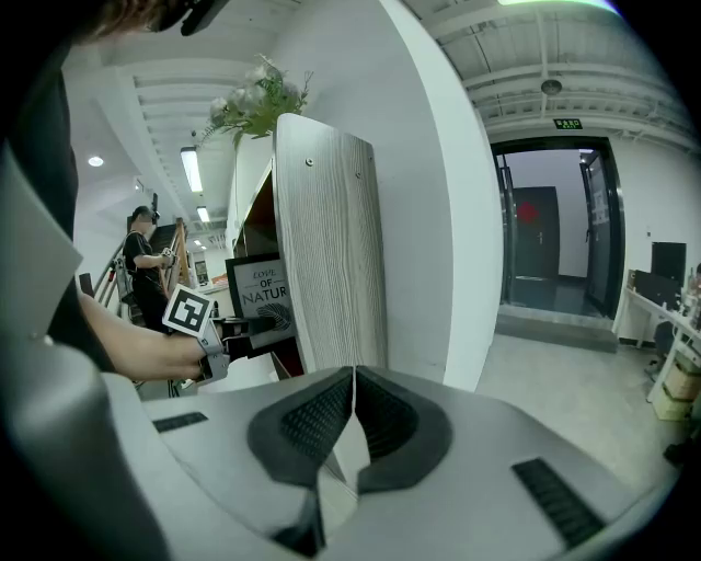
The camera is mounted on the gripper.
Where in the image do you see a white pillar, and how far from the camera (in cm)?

(439,196), 15.1 cm

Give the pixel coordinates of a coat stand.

Not visible.

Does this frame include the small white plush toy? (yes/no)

No.

